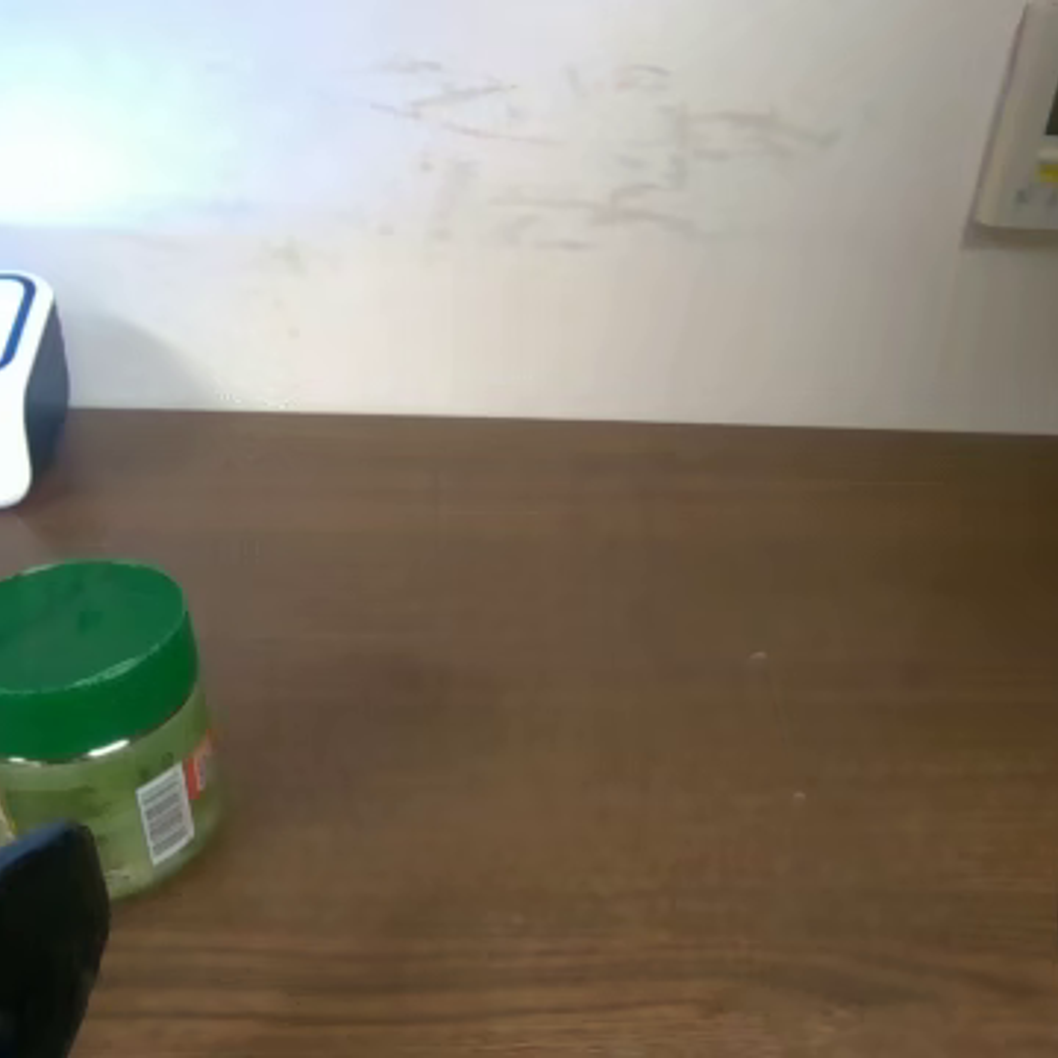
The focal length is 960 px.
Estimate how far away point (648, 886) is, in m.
0.306
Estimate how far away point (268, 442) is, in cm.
57.8
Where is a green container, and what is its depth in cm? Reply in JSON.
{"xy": [74, 709], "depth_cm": 24.7}
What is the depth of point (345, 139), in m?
0.546
